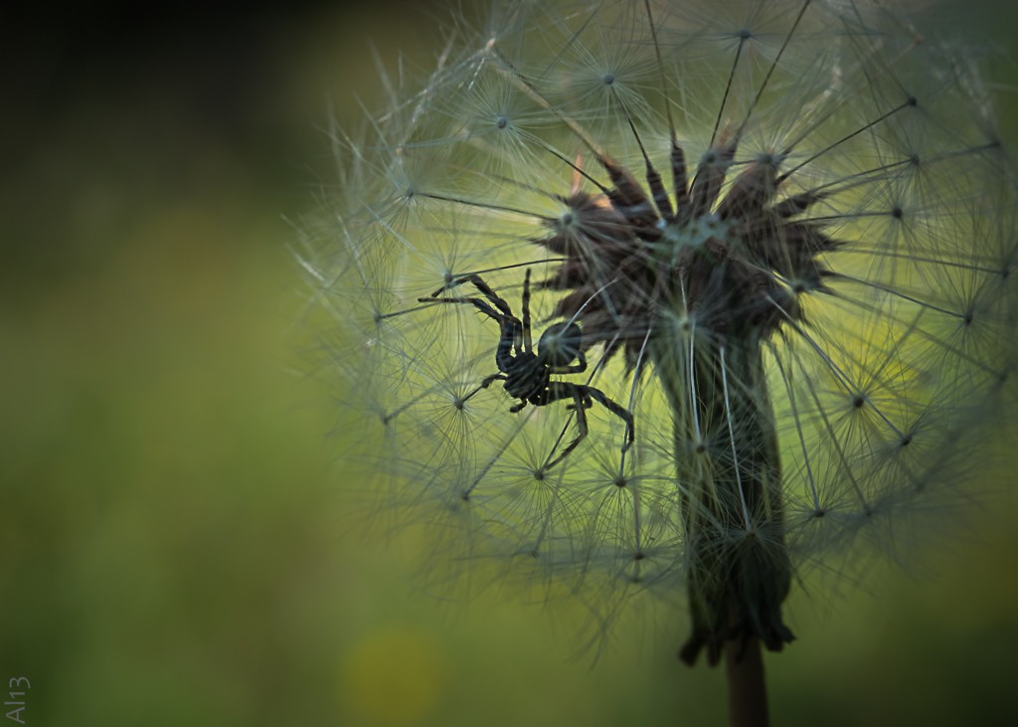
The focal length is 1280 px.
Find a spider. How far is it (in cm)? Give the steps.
Position in the image: (539, 361)
Endpoints: (455, 280), (626, 450)
Apparent size = sqrt((626 - 455)**2 + (450 - 280)**2) = 241 px
Actual size ~ 1.5 cm
Depth = focal length * actual size / apparent size = 1280 * 1.5 / 241 = 8.0 cm
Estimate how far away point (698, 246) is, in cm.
7.7
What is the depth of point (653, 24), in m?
0.083
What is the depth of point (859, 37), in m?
0.083
